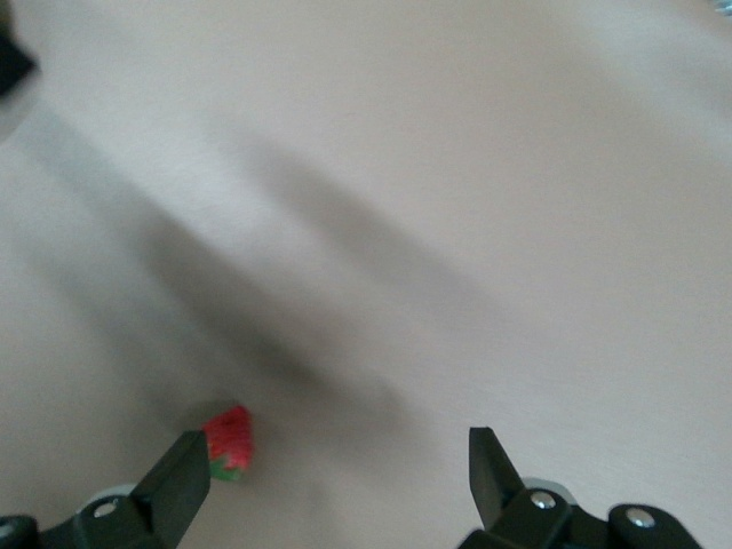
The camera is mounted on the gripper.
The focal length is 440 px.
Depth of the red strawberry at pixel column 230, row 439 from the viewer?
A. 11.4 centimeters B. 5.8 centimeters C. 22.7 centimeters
C. 22.7 centimeters
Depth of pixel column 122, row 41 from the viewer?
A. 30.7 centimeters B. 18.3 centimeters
A. 30.7 centimeters
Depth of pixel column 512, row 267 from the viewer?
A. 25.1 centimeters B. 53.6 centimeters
A. 25.1 centimeters
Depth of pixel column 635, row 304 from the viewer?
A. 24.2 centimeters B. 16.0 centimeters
A. 24.2 centimeters
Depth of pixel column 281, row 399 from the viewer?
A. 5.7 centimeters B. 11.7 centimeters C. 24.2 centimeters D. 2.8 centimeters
C. 24.2 centimeters
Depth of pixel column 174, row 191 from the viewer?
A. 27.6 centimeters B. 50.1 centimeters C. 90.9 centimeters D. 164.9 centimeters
A. 27.6 centimeters
